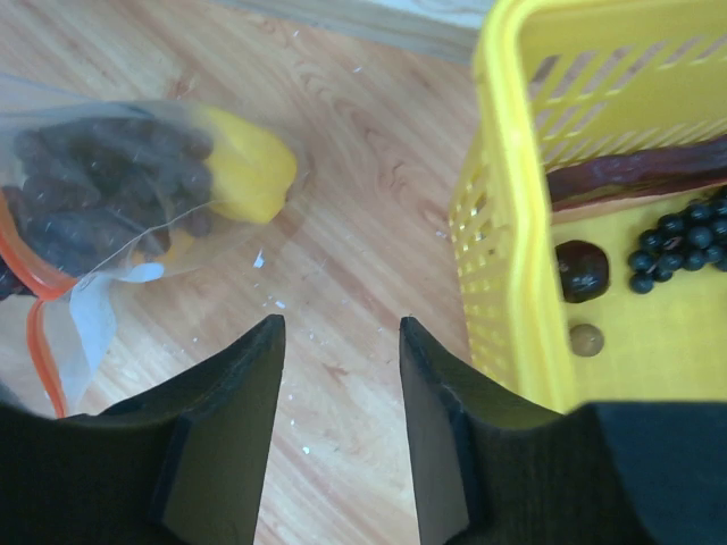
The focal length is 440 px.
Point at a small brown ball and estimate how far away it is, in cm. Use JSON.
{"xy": [586, 337], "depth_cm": 35.7}
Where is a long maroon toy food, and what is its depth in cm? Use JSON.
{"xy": [665, 170], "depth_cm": 30.7}
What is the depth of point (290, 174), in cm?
33.6
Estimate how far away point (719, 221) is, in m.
0.347
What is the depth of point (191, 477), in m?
0.068
